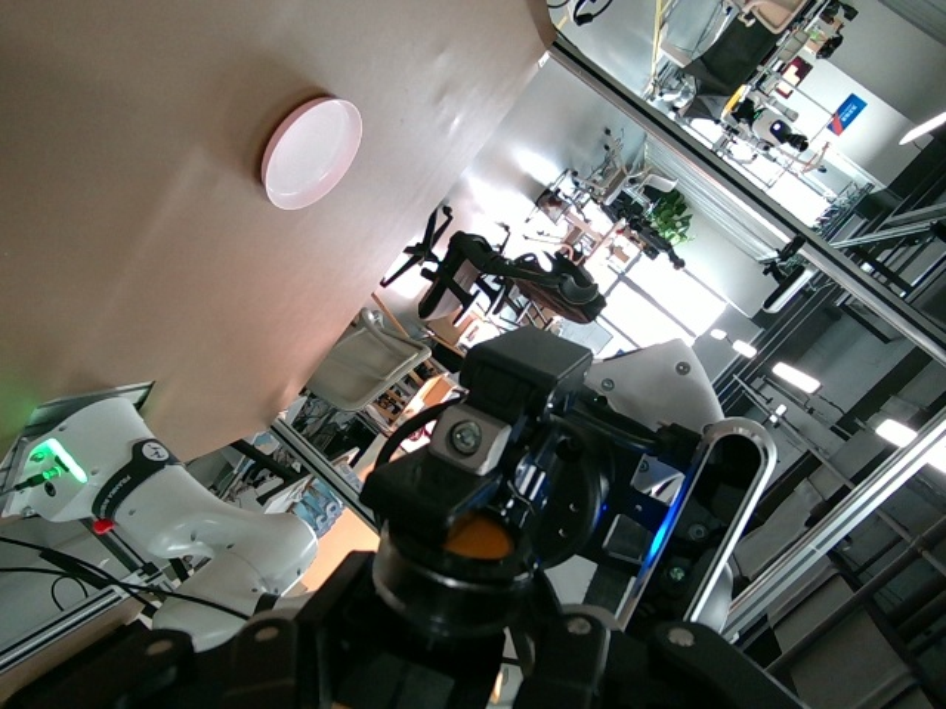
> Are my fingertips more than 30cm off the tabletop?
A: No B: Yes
B
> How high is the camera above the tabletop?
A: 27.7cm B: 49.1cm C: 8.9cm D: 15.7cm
B
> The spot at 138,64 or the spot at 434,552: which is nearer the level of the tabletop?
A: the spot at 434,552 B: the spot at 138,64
B
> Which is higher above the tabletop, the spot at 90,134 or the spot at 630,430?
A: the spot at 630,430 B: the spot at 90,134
A
